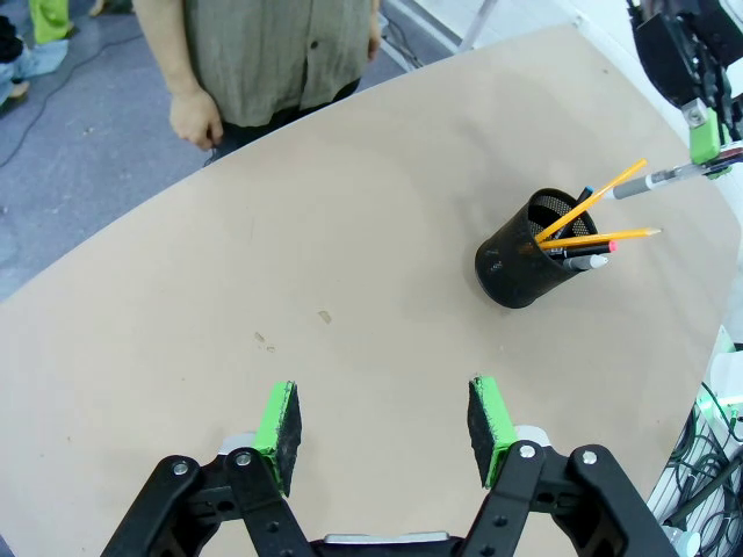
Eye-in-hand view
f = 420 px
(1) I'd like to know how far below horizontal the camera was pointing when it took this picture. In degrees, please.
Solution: 65
